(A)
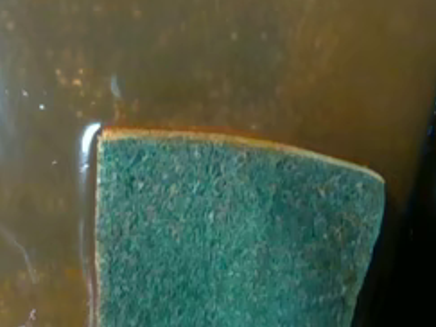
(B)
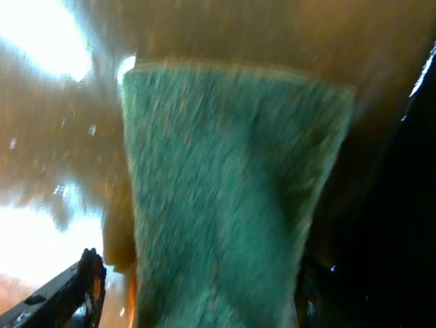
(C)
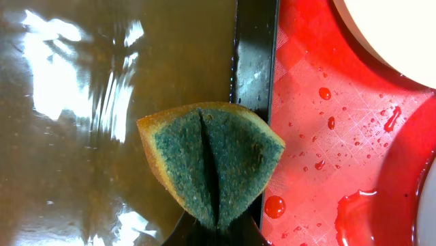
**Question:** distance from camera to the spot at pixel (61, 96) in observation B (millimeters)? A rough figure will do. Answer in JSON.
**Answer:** {"answer_mm": 88}

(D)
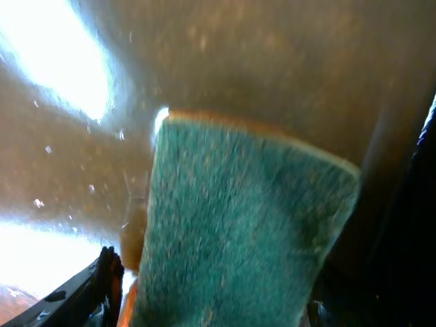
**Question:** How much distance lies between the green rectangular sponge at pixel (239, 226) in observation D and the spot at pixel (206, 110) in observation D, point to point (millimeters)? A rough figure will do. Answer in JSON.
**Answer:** {"answer_mm": 41}

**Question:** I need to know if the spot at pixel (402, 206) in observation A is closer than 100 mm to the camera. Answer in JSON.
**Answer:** {"answer": false}

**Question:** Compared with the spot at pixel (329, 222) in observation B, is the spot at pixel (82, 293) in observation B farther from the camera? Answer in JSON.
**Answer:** {"answer": false}

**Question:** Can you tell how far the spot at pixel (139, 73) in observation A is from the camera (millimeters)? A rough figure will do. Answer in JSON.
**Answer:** {"answer_mm": 128}

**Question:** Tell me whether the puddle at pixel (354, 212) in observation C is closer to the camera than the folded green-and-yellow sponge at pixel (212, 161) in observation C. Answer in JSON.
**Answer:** {"answer": false}

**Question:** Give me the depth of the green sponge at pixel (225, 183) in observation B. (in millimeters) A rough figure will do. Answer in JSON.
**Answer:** {"answer_mm": 83}

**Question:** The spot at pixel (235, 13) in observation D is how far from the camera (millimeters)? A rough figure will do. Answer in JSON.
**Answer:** {"answer_mm": 96}

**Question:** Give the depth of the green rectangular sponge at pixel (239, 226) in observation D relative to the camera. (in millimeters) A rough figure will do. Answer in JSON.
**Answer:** {"answer_mm": 81}

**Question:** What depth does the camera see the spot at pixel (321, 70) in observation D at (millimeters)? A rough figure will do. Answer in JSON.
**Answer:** {"answer_mm": 99}

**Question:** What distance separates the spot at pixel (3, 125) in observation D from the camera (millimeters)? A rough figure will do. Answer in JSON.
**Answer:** {"answer_mm": 99}

